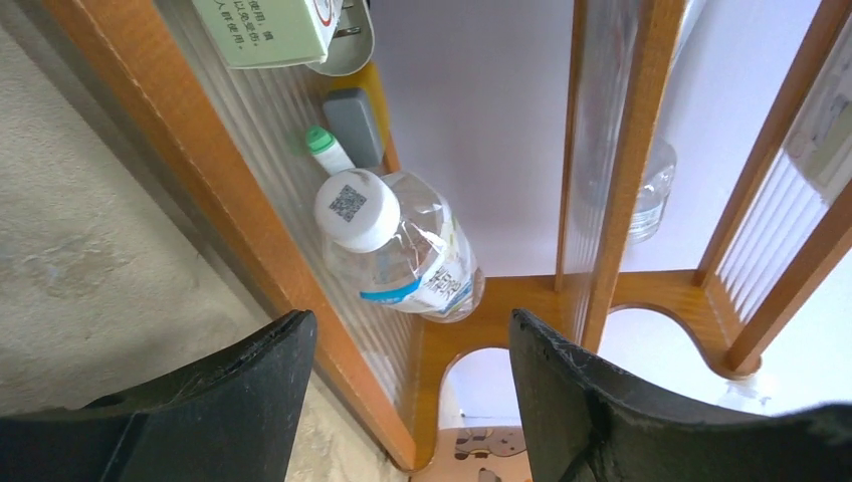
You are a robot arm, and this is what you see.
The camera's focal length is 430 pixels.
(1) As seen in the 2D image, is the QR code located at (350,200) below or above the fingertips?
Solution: above
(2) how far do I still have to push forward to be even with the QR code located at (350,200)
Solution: 39 mm
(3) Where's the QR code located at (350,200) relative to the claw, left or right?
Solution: left
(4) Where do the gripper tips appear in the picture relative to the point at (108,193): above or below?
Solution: below
